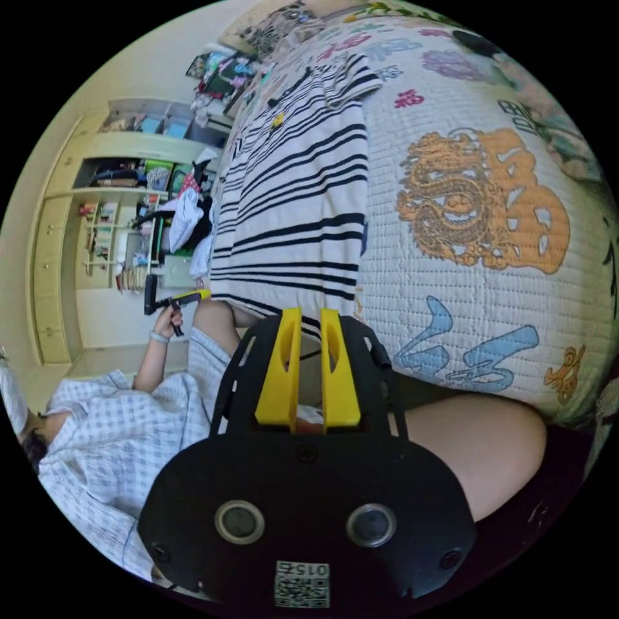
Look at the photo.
Tell me how far into the scene the spot at column 360, row 247 sits, measured from the camera. Give it in centimetres. Use a full sentence.
The range from the camera to the spot at column 360, row 247 is 25.7 cm.
Depth to the spot at column 352, row 440, please. Give it in centimetres. Use a full sentence.
Measured from the camera, the spot at column 352, row 440 is 4.8 cm away.
Give the depth of the spot at column 343, row 235 relative to the camera. Give it in centimetres. Use a full sentence.
By my estimate, the spot at column 343, row 235 is 26.5 cm from the camera.
Who's closer to the camera, the spot at column 363, row 416 or the spot at column 366, row 220? Use a full sentence.
Of the spot at column 363, row 416 and the spot at column 366, row 220, the lower depth value goes to the spot at column 363, row 416.
What's the depth to the spot at column 363, row 414 in centimetres? Use a full sentence.
The range from the camera to the spot at column 363, row 414 is 6.1 cm.
Depth to the spot at column 274, row 407, please. Give it in centimetres. Use a full sentence.
The spot at column 274, row 407 has a depth from the camera of 6.4 cm.
